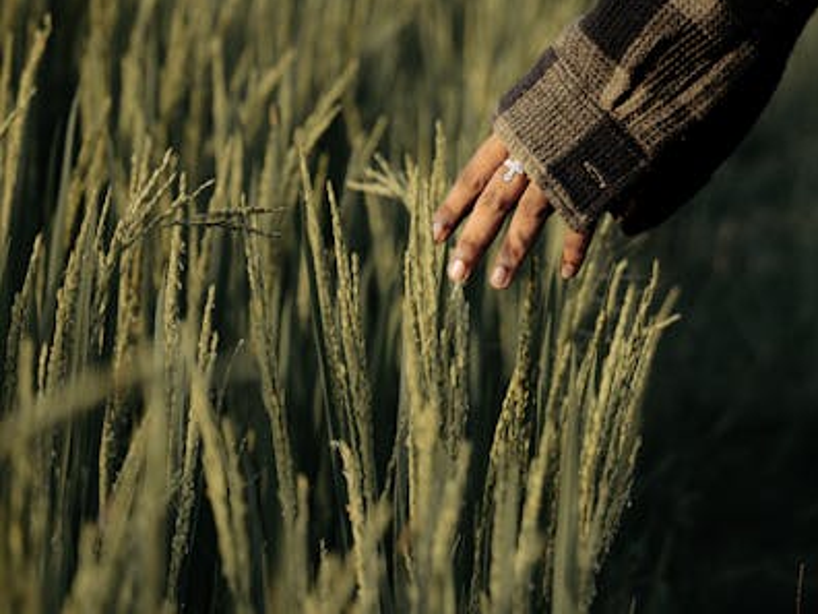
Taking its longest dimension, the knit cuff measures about 3.6 inches.
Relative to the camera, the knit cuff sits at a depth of 47.2 inches.
